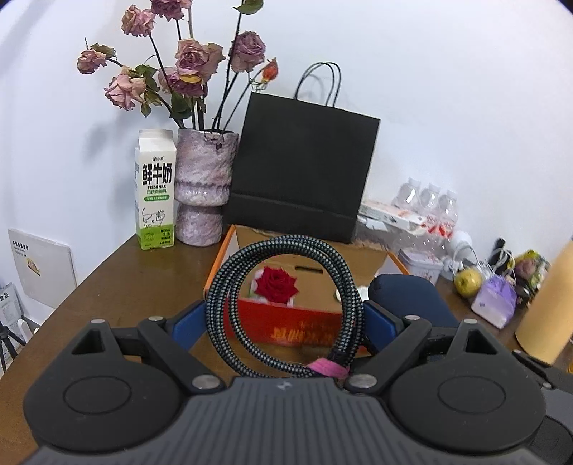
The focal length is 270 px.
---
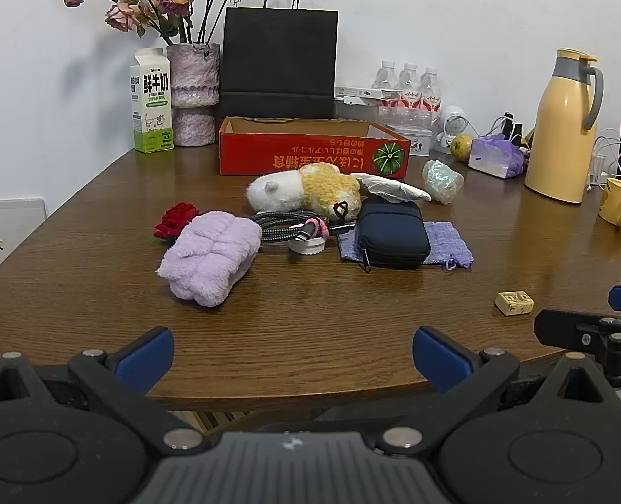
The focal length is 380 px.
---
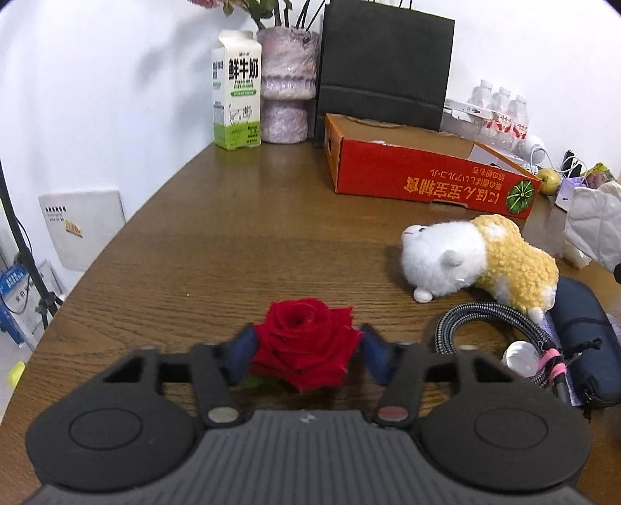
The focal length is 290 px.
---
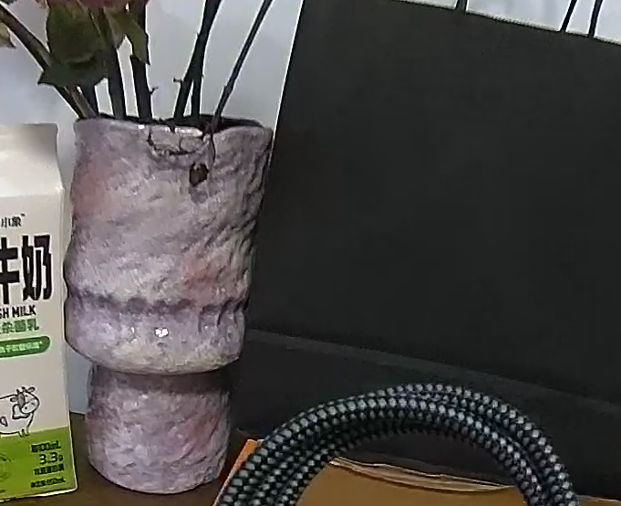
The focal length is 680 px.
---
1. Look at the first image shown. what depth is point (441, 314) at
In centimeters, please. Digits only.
17
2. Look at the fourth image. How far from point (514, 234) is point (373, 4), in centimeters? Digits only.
15
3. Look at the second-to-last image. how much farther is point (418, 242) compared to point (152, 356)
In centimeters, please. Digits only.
11
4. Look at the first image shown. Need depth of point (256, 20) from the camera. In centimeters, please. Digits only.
45
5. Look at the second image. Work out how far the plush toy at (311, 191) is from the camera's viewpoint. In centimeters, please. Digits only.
42
